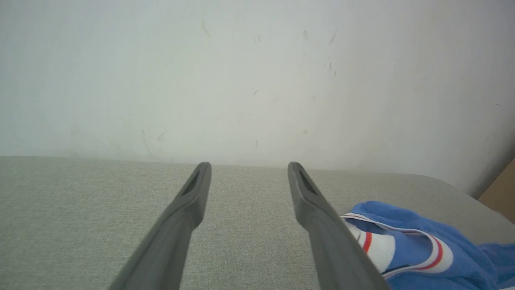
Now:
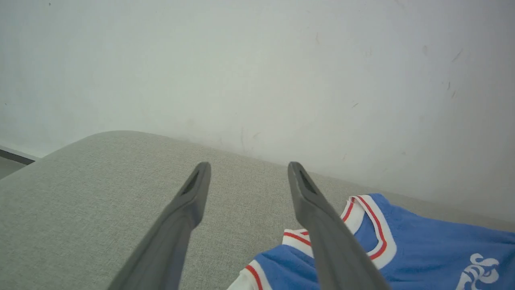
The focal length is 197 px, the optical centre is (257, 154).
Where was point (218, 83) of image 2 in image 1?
[98, 81]
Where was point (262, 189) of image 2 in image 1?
[162, 195]
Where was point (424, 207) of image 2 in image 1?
[325, 176]
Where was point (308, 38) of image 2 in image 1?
[194, 24]
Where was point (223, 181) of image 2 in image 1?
[109, 197]
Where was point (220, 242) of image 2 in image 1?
[99, 272]
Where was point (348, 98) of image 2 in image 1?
[247, 86]
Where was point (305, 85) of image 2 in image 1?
[202, 75]
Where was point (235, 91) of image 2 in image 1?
[122, 88]
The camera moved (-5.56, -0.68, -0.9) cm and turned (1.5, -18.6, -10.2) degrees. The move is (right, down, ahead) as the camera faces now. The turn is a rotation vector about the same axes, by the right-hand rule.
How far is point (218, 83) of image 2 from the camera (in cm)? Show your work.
In image 1: (98, 81)
Lens distortion: too large to triangulate
Depth by eye ≈ 46.3 cm
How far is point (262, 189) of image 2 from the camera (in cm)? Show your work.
In image 1: (162, 195)
Lens distortion: small
With the camera's turn undone = (162, 195) rotated by (-1.5, 18.6, 10.2) degrees = (226, 186)
Parallax in x = 226 − 262 = -36 px
Pixels from centre = 226 − 257 = -31 px
Depth = (focal length × move right − pixels from centre × move ahead) ÷ parallax = (197 × (-5.56) − (-31) × (-0.9)) ÷ (-36) = (-1095.32 − 27.9) ÷ (-36) = -1123.22 ÷ (-36) = 31.2 cm
